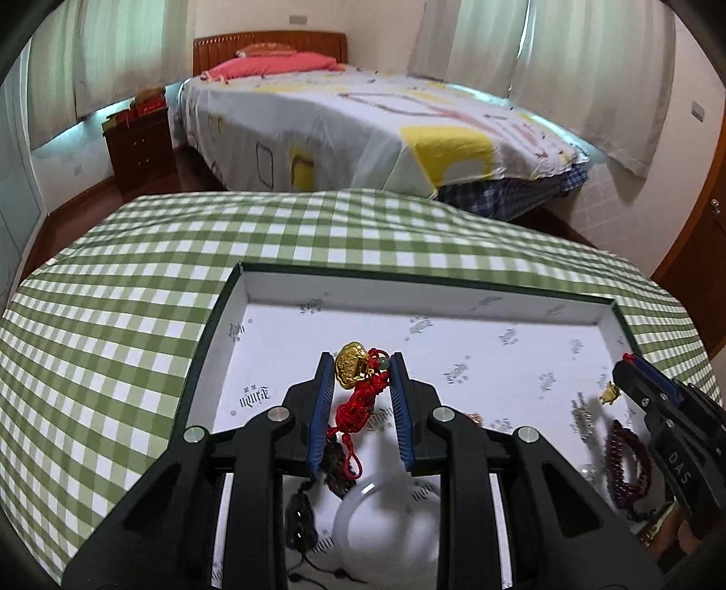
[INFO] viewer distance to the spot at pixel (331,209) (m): 0.279
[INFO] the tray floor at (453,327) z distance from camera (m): 0.192
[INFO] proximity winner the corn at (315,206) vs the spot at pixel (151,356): not found
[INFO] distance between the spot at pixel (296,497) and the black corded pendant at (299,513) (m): 0.009
